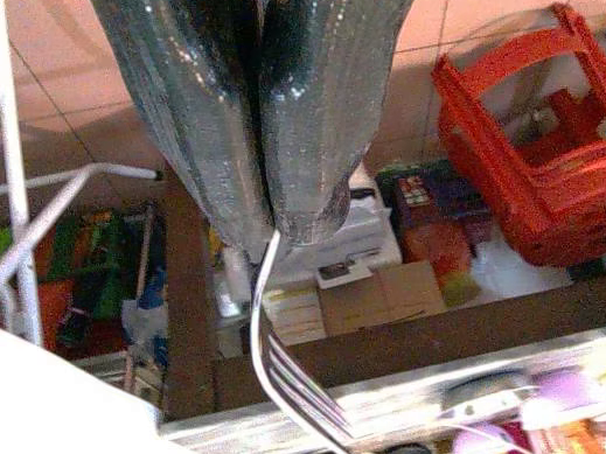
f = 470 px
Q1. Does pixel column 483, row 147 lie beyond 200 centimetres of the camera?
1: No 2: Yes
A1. 1: No

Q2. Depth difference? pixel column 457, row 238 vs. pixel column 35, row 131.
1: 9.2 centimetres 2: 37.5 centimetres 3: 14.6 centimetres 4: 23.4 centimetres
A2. 4: 23.4 centimetres

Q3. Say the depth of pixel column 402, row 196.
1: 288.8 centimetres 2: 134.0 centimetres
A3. 2: 134.0 centimetres

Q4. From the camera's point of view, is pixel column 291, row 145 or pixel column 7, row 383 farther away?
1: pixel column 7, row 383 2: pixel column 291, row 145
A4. 1: pixel column 7, row 383

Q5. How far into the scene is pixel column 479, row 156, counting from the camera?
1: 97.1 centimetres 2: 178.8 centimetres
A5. 1: 97.1 centimetres

